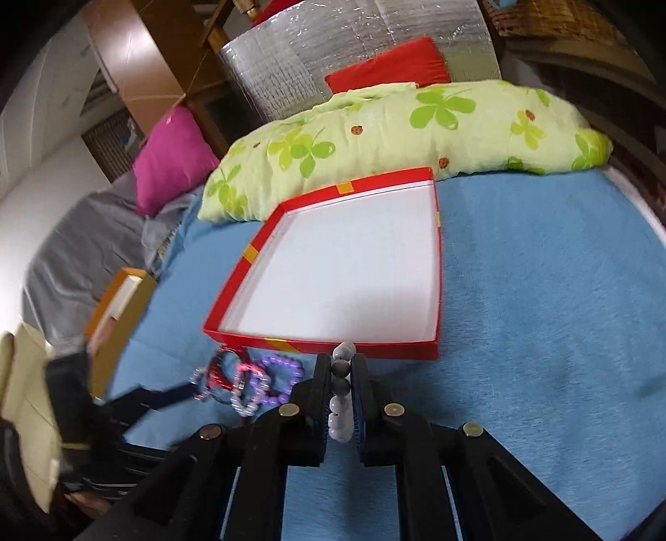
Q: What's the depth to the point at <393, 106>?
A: approximately 31.1 cm
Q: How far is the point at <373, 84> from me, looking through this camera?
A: approximately 62.4 cm
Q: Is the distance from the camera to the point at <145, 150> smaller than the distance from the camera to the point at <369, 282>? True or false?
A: false
